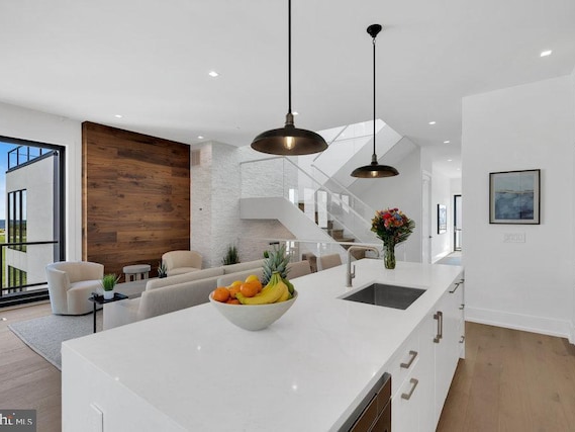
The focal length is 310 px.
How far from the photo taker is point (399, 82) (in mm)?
3804

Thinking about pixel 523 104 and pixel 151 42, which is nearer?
pixel 151 42

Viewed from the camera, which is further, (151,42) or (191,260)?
(191,260)

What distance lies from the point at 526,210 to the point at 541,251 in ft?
1.62

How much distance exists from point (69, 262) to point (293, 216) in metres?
3.98

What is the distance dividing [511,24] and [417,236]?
17.1 ft

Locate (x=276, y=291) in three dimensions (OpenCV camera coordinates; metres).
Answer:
(-0.05, 0.32, 1.30)

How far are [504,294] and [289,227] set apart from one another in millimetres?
3952

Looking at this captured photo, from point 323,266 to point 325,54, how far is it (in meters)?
2.38

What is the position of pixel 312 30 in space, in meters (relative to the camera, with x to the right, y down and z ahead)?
(0.22, -1.64, 2.77)

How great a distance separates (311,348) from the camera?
116 centimetres

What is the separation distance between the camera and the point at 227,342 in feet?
3.99

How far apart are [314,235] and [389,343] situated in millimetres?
5190

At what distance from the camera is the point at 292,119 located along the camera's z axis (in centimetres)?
175

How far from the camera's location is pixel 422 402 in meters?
1.50

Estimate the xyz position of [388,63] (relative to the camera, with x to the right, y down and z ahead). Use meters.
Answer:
(1.08, -1.63, 3.33)

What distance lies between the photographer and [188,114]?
16.7 feet

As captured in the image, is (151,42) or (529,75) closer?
(151,42)

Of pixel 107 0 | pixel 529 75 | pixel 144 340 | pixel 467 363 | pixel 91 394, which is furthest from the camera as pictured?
pixel 529 75

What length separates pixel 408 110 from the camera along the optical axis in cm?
484

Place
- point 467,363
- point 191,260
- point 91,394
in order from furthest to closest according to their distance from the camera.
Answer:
point 191,260, point 467,363, point 91,394

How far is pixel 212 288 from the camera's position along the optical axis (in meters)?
2.90

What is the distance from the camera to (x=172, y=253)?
6.08m
